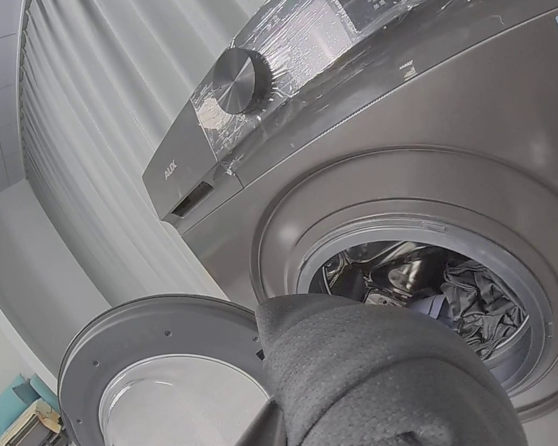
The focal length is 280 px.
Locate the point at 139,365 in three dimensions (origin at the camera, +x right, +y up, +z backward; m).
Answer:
(-0.210, -0.205, -0.354)

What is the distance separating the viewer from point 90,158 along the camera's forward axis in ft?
5.371

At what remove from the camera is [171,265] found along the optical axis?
166.0cm

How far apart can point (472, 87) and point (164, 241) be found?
160.9 centimetres

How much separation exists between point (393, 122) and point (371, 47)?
0.056 metres

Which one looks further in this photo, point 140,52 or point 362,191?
point 140,52

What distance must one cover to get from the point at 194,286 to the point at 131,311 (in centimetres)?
132.9

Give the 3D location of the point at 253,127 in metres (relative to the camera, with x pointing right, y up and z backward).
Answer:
(-0.024, 0.088, -0.251)

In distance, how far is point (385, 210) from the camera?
243mm

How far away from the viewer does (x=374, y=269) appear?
0.650m

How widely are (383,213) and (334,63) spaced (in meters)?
0.136

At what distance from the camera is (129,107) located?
3.772ft

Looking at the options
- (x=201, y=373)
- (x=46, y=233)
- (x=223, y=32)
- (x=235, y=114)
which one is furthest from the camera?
(x=46, y=233)

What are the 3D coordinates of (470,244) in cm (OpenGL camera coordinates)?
(16.1, -1.5, -20.2)

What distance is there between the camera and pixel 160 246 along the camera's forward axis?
161.5 centimetres

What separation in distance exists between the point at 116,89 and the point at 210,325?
1.275 m

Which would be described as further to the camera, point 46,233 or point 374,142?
point 46,233

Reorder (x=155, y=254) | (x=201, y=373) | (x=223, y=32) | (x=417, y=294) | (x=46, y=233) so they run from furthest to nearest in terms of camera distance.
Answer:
(x=46, y=233) → (x=155, y=254) → (x=223, y=32) → (x=417, y=294) → (x=201, y=373)

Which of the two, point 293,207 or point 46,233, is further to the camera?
point 46,233

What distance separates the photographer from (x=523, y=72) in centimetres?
12.3

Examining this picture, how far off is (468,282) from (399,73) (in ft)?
1.373

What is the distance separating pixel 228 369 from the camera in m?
0.380

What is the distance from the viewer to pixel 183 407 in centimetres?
36.3
